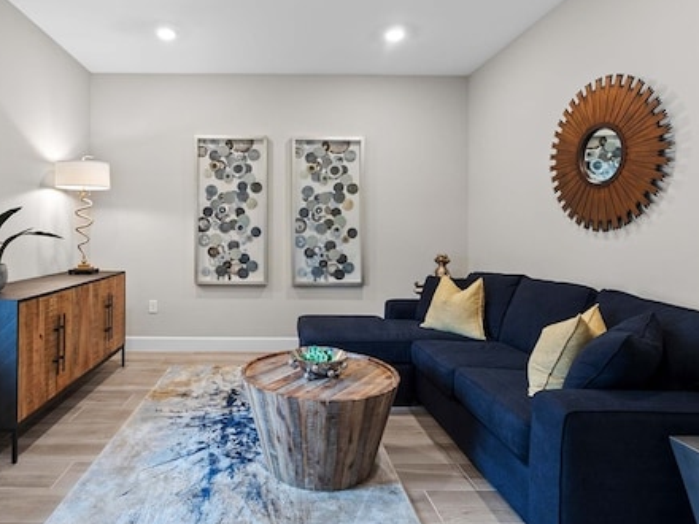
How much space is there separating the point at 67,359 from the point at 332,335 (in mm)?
1678

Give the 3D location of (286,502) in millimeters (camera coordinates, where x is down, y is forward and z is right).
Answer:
(1033, 2155, -278)

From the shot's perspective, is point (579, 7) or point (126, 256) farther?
point (126, 256)

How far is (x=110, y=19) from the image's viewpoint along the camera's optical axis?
10.6ft

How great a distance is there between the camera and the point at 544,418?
183 cm

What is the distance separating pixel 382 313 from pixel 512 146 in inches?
75.3

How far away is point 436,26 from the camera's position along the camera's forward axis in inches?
139

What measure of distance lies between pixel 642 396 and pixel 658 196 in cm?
112

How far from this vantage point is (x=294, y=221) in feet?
14.9

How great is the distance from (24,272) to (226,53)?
2.31 m

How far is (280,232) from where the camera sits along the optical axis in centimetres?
458

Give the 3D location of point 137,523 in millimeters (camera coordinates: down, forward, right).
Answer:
(1043, 1951, -854)

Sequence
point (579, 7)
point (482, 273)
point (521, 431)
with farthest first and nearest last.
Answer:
1. point (482, 273)
2. point (579, 7)
3. point (521, 431)

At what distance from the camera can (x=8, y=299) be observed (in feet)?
7.65

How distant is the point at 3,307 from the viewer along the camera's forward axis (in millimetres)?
2300

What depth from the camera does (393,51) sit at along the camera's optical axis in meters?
4.00

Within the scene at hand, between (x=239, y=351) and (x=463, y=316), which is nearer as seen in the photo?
(x=463, y=316)

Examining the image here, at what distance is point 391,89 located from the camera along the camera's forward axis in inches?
183

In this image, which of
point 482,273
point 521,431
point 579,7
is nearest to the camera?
point 521,431

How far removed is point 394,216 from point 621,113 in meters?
2.31

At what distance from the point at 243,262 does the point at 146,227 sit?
987mm

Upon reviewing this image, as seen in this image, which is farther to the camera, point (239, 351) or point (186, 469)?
point (239, 351)

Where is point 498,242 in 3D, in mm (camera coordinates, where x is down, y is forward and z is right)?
(-178, 4247, 1238)
